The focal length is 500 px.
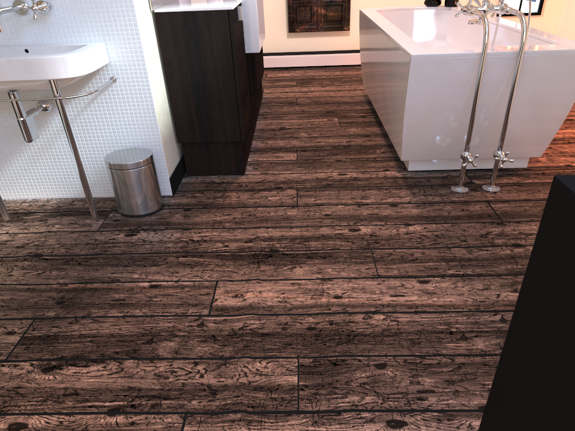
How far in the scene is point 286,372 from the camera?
4.82 ft

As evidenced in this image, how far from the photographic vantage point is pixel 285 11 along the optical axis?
5.27 metres

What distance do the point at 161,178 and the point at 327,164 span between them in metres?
0.95

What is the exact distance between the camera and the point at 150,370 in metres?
1.50

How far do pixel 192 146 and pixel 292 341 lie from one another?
1.48 metres

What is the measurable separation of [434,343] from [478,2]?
67.3 inches

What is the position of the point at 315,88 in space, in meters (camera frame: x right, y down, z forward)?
(0.25, -1.33, 4.51)

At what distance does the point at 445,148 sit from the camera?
256 cm

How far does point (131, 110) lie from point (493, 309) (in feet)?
5.83

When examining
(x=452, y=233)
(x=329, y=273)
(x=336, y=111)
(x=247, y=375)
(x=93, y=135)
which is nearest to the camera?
(x=247, y=375)

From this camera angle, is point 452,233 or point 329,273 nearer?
point 329,273

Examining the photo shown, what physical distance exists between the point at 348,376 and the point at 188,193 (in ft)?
4.85

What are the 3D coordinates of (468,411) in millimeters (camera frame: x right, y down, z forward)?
(483, 471, 1328)

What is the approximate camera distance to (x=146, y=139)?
2.40m

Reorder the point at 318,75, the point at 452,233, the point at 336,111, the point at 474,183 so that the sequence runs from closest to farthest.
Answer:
the point at 452,233, the point at 474,183, the point at 336,111, the point at 318,75

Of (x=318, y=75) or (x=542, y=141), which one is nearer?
(x=542, y=141)

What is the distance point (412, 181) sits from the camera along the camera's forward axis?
2621 mm

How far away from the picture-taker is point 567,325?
67 cm

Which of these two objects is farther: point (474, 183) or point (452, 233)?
point (474, 183)

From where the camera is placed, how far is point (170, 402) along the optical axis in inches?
54.7

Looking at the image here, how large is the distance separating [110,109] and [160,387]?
1435mm

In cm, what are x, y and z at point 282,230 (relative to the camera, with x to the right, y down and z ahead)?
(-2, -2, 221)

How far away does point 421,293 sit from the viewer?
177 centimetres
